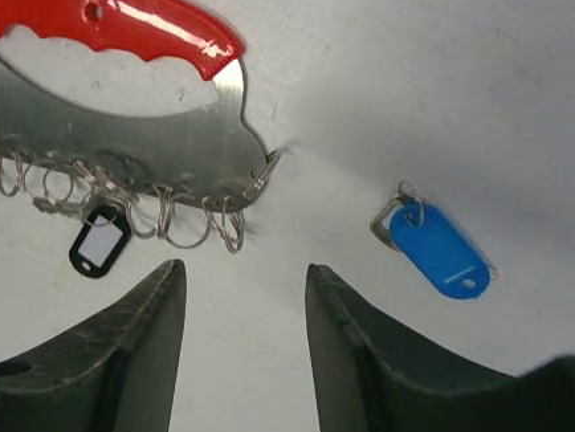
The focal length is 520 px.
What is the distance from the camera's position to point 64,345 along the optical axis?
0.271 feet

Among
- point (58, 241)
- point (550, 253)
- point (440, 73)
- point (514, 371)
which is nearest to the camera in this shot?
point (440, 73)

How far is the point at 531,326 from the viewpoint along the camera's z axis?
221mm

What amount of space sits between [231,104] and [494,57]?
96mm

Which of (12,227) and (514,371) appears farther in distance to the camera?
(12,227)

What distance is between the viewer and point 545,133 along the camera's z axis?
0.18 m

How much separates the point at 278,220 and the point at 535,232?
0.328ft

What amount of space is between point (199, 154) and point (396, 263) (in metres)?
0.09

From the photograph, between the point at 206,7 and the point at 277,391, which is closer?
the point at 206,7

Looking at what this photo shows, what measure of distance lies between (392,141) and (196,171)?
0.08 metres

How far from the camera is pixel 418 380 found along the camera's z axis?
6.5 cm

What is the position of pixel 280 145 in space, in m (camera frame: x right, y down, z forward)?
(-0.003, -0.028, 0.209)

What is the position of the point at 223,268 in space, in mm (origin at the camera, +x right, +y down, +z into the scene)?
(-30, 24, 243)

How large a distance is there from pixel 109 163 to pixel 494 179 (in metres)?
0.16

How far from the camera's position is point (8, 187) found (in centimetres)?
25.1

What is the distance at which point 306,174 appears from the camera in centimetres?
21.2

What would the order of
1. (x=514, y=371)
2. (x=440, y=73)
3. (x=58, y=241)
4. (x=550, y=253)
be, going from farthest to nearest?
(x=58, y=241)
(x=514, y=371)
(x=550, y=253)
(x=440, y=73)

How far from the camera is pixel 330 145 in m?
0.20

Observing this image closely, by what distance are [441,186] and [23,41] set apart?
7.17 inches

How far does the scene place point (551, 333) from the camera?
220 mm

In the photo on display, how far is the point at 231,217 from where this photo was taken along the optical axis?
0.23 metres

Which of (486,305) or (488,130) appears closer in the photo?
(488,130)

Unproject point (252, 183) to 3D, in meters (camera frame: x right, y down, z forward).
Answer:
(-0.015, -0.014, 0.218)
